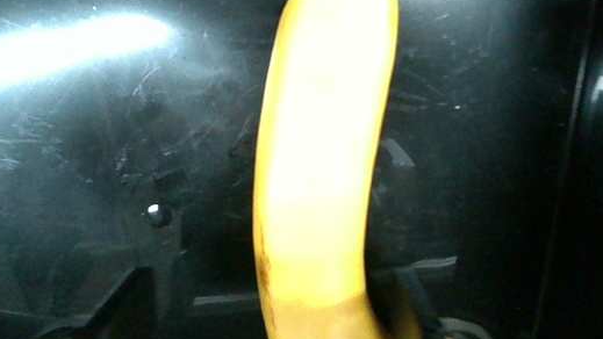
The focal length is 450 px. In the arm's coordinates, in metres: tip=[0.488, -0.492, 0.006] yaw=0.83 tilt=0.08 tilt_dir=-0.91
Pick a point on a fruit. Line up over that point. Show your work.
Fruit: at (268, 303)
Where the gripper would land: (272, 297)
Gap right in the picture ≈ 0.002 m
Gap up in the picture ≈ 0.017 m
Picture right, in the arm's axes = (cos(yaw), sin(yaw)) = (cos(0.83), sin(0.83)) = (0.675, 0.738)
Picture up, in the arm's axes = (-sin(yaw), cos(yaw)) = (-0.738, 0.675)
Move = gap right · picture right + gap up · picture up = 0.002 · (0.675, 0.738) + 0.017 · (-0.738, 0.675) = (-0.011, 0.013) m
Target = tip + move = (0.488, -0.492) + (-0.011, 0.013) = (0.477, -0.479) m
Distance to move = √((-0.011)² + 0.013²) = 0.017 m
Lined up to begin with (within 0.02 m)? 0.017 < 0.02, so yes
